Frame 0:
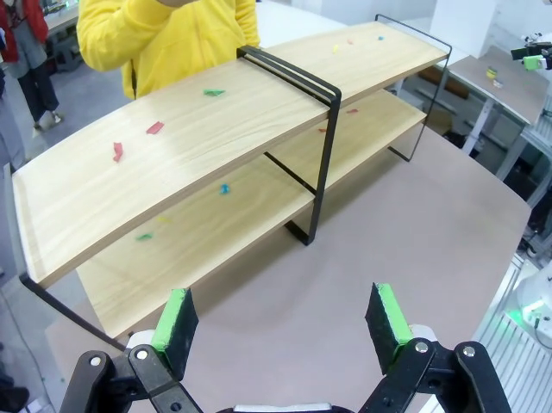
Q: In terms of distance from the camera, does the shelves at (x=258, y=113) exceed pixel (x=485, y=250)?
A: Nope.
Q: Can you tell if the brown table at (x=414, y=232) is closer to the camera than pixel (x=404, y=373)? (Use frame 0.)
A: Nope.
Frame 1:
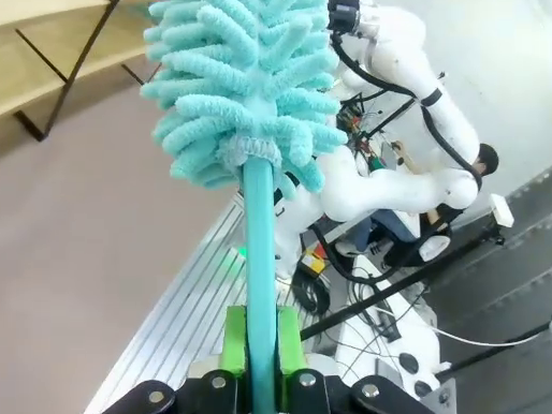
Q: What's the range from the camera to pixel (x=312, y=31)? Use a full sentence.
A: The distance from the camera to pixel (x=312, y=31) is 13.3 cm.
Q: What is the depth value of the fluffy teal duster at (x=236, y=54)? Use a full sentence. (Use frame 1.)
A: The fluffy teal duster at (x=236, y=54) lies at roughly 12.6 cm from the camera.
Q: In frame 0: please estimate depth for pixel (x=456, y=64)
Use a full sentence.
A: The camera depth at pixel (x=456, y=64) is 153.2 cm.
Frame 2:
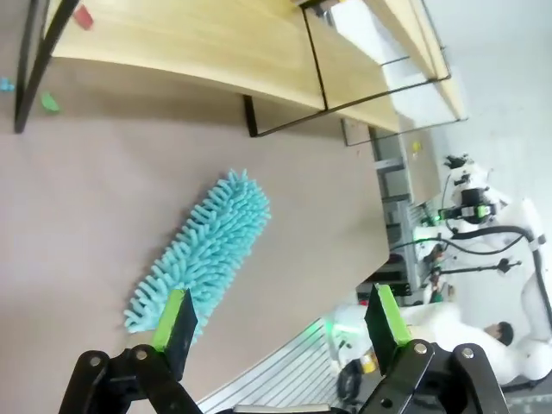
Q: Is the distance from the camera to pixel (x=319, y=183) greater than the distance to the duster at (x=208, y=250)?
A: Yep.
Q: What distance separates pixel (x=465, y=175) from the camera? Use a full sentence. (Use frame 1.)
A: Pixel (x=465, y=175) is at a depth of 94.5 cm.
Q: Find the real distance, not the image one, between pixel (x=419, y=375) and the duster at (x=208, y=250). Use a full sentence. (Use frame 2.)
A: The estimated distance from the duster at (x=208, y=250) to pixel (x=419, y=375) is 37.4 cm.
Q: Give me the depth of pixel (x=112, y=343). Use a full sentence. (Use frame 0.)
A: Along the camera's viewing axis, pixel (x=112, y=343) is 37.4 cm out.
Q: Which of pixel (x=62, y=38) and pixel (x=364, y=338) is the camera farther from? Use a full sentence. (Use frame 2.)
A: Given pixel (x=62, y=38) and pixel (x=364, y=338), the farther one from the lens is pixel (x=364, y=338).
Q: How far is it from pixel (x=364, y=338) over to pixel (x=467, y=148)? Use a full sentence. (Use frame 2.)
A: From pixel (x=364, y=338) to pixel (x=467, y=148) it is 317.9 cm.
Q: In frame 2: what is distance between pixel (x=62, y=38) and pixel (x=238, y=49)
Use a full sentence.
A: The 3D distance between pixel (x=62, y=38) and pixel (x=238, y=49) comes to 20.4 cm.
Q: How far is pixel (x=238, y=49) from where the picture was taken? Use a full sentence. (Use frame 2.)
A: The distance between the lens and pixel (x=238, y=49) is 32.1 cm.
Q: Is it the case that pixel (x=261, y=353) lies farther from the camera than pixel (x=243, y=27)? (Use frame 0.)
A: Nope.
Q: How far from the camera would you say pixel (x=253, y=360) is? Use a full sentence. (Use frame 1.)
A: Measured from the camera, pixel (x=253, y=360) is 12.1 cm away.
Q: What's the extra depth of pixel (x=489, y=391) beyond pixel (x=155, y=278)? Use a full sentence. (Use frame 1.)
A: Taking pixel (x=155, y=278) as the reference, pixel (x=489, y=391) is farther away by 159.0 cm.
